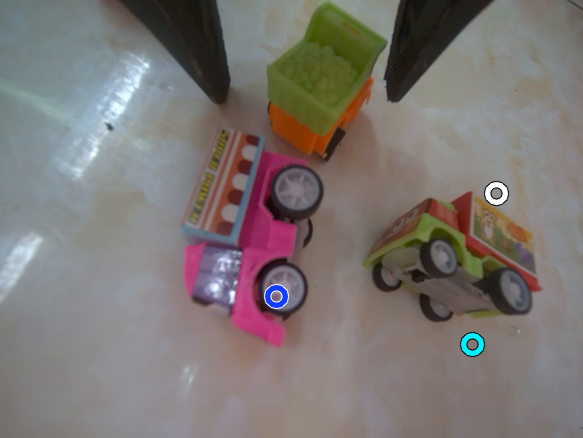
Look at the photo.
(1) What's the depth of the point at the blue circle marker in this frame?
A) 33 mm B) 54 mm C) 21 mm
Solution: B)
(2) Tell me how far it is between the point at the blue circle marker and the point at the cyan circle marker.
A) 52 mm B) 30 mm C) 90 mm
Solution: C)
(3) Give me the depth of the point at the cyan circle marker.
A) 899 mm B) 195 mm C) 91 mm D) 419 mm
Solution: C)
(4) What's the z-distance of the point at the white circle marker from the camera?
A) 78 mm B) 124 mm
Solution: B)
